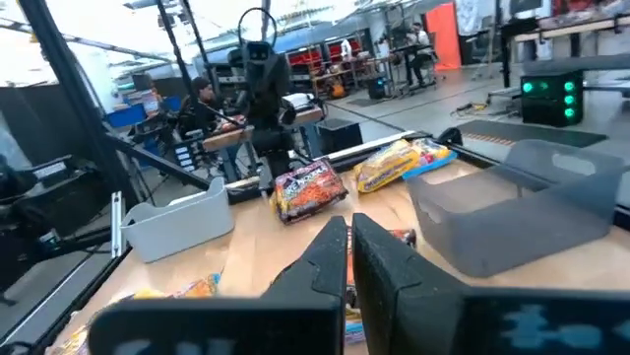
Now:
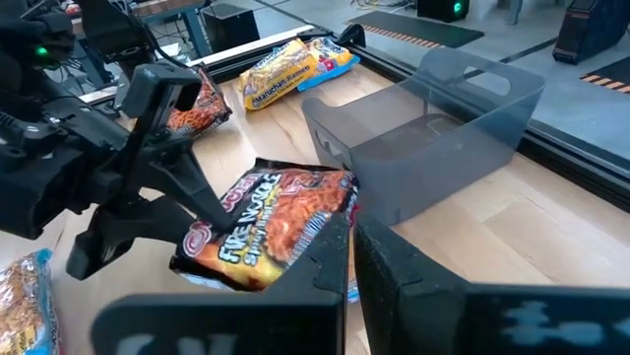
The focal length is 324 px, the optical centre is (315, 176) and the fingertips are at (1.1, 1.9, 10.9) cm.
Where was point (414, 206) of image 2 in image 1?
[505, 261]
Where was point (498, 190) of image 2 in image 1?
[595, 257]
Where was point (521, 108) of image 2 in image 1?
[598, 182]
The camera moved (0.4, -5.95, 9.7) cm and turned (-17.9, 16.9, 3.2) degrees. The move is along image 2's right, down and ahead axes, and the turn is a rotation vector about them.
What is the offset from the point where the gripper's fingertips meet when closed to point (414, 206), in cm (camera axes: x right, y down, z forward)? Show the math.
Match in image 1: (505, 261)
Lens distortion: small
Without the rotation = (505, 261) rotated by (17.9, -16.9, -3.2) degrees = (390, 147)
Parallax in y = 147 − 206 = -59 px
Pixels from centre = 147 − 176 = -29 px
Depth = (focal length × move down − pixels from centre × move ahead) / parallax = (324 × (-5.95) − (-29) × 9.7) / (-59) = (-1927.8 − (-281.3)) / (-59) = -1646.5 / (-59) = 27.9 cm
Right of the camera = (x − centre x) × depth / focal length = (414 − 315) × 27.9 / 324 = 8.5 cm
Down from the camera = (y − centre y) × depth / focal length = (206 − 176) × 27.9 / 324 = 2.6 cm
Offset = (right, down, depth) − fingertips = (8.5, 2.6, 27.9) − (1.1, 1.9, 10.9) = (7.4, 0.7, 17.0) cm
Between the fingers? no
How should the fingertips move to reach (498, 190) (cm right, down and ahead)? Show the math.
Match in image 1: (595, 257)
Lens distortion: small
Without the rotation = (595, 257) rotated by (17.9, -16.9, -3.2) degrees = (456, 138)
Parallax in y = 138 − 190 = -52 px
Pixels from centre = 138 − 176 = -38 px
Depth = (focal length × move down − pixels from centre × move ahead) / parallax = (324 × (-5.95) − (-38) × 9.7) / (-52) = (-1927.8 − (-368.6)) / (-52) = -1559.2 / (-52) = 30.0 cm
Right of the camera ≈ 17.1 cm
Down from the camera ≈ 1.3 cm
Offset = (right, down, depth) − fingertips = (17.1, 1.3, 30.0) − (1.1, 1.9, 10.9) = (16.0, -0.6, 19.1) cm
Between the fingers? no
